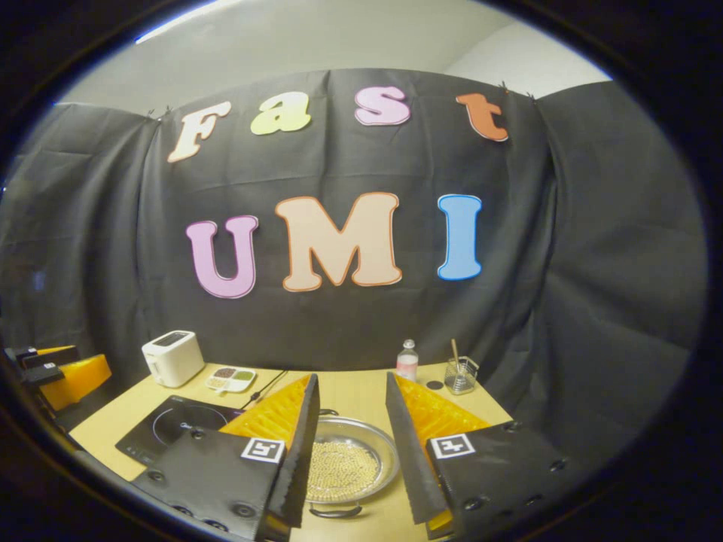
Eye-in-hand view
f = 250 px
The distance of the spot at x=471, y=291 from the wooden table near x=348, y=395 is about 21.3 inches.
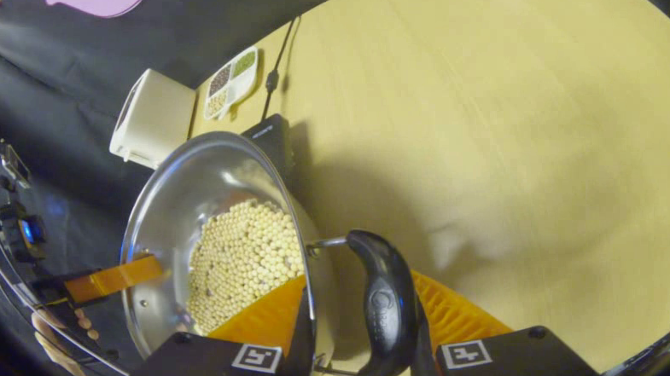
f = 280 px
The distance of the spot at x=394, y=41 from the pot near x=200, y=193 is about 13.0 inches.
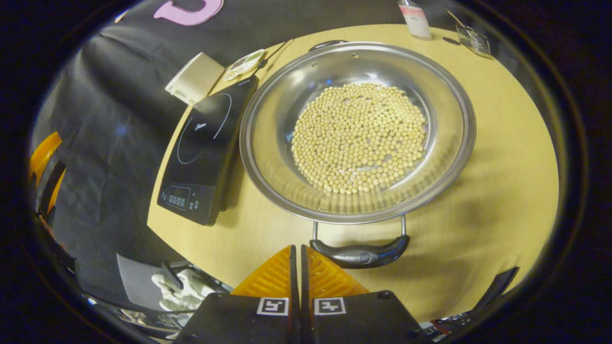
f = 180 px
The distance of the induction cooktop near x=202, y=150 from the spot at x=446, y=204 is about 15.6 inches.
